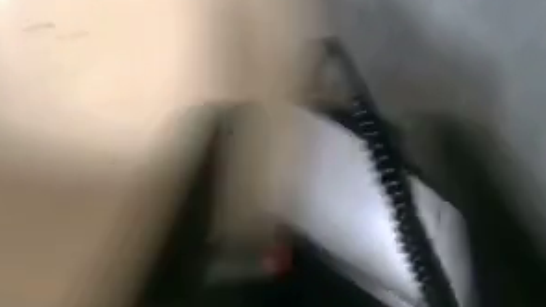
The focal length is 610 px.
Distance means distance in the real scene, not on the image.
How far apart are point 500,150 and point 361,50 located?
189mm

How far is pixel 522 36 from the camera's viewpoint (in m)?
0.630

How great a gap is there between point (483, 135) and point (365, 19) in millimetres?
185

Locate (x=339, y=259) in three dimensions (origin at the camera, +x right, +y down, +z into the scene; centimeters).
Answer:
(5.2, 8.2, 47.3)

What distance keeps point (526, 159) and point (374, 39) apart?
0.211 metres

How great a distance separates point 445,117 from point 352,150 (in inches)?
10.12

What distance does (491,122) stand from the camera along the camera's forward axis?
2.128 ft

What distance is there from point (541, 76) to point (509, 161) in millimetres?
96

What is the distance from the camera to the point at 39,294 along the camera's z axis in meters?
0.146

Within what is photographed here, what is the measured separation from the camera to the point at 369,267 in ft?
1.522

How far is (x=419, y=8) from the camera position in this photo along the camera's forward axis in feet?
2.171

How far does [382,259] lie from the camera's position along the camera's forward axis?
0.458 meters

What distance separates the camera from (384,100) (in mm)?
686

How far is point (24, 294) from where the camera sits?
0.145 meters

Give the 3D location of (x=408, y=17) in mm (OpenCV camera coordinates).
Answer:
(150, -152, 666)

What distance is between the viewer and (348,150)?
45.2 centimetres

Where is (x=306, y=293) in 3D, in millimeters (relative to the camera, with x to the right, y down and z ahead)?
(27, 112, 491)
